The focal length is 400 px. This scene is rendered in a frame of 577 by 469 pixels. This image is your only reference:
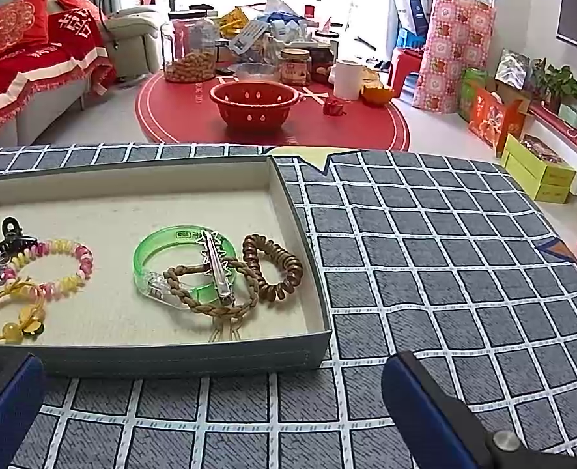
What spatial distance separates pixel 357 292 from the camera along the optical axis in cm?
28.8

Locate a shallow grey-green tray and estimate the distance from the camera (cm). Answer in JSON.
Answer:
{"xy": [106, 361], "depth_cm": 19.4}

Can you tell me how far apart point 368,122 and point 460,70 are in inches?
71.15

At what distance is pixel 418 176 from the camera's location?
1.452 feet

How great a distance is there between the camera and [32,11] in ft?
5.040

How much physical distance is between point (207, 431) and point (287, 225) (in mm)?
176

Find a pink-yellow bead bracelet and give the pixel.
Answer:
(83, 254)

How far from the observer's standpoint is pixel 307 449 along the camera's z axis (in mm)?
190

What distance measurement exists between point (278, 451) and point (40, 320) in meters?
0.176

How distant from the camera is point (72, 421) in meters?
0.181

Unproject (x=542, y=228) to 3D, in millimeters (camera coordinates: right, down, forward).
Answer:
(287, -8, 382)

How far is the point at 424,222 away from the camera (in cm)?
37.1

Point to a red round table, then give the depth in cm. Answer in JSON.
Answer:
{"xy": [333, 129], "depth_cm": 83.9}

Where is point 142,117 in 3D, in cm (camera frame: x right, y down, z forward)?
(-32.2, -26.9, 84.1)

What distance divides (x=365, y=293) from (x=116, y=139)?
174.6cm

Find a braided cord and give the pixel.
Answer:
(210, 296)

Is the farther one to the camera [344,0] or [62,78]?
[344,0]

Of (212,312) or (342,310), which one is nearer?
(212,312)

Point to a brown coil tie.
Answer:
(275, 264)

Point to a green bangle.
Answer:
(158, 254)

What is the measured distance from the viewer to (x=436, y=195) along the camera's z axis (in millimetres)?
413

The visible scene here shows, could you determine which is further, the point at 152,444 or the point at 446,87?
the point at 446,87

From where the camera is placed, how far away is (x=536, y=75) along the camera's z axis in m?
1.949
